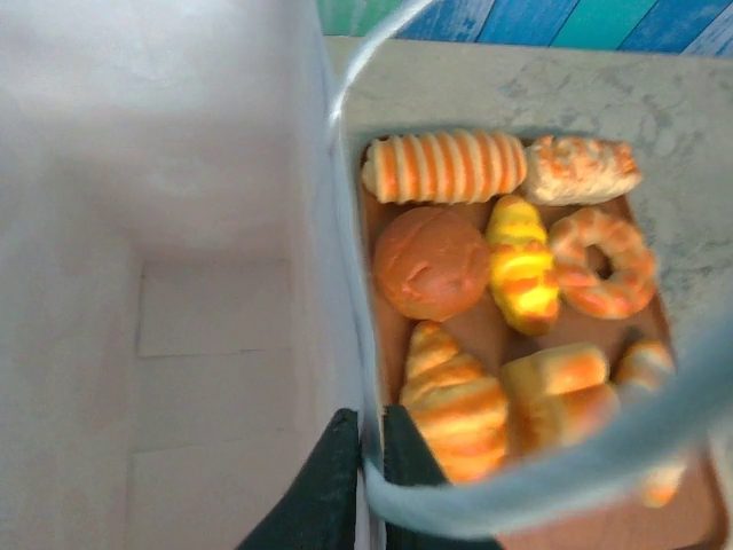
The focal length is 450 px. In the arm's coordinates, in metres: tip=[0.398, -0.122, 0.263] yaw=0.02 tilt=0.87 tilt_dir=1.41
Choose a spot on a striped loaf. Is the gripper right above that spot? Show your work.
Striped loaf: pixel (459, 165)
Going straight down, the gripper lands at: (371, 430)
Gap right in the image ≈ 0.118 m
Gap up in the image ≈ 0.222 m
Image right, in the arm's axes = (cos(yaw), sin(yaw)) = (cos(0.02), sin(0.02)) = (1.000, 0.020)
Image up, in the arm's axes = (-sin(yaw), cos(yaw)) = (-0.020, 1.000)
Move = gap right × image right + gap up × image up = 0.118 × (1.000, 0.020) + 0.222 × (-0.020, 1.000) = (0.114, 0.224) m
Target = tip + move = (0.398, -0.122) + (0.114, 0.224) = (0.512, 0.102) m
Distance to move = √(0.114² + 0.224²) = 0.251 m
Lined up (within 0.02 m)? 0.251 ≥ 0.02, so no
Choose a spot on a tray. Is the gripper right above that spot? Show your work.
Tray: pixel (693, 521)
Going straight down, the gripper lands at: (371, 430)
Gap right in the image ≈ 0.317 m
Gap up in the image ≈ -0.057 m
Image right, in the arm's axes = (cos(yaw), sin(yaw)) = (cos(0.02), sin(0.02)) = (1.000, 0.020)
Image up, in the arm's axes = (-sin(yaw), cos(yaw)) = (-0.020, 1.000)
Move = gap right × image right + gap up × image up = 0.317 × (1.000, 0.020) + (-0.057) × (-0.020, 1.000) = (0.318, -0.051) m
Target = tip + move = (0.398, -0.122) + (0.318, -0.051) = (0.716, -0.173) m
Distance to move = √(0.318² + (-0.051)²) = 0.322 m
Lined up (within 0.02 m)? 0.322 ≥ 0.02, so no
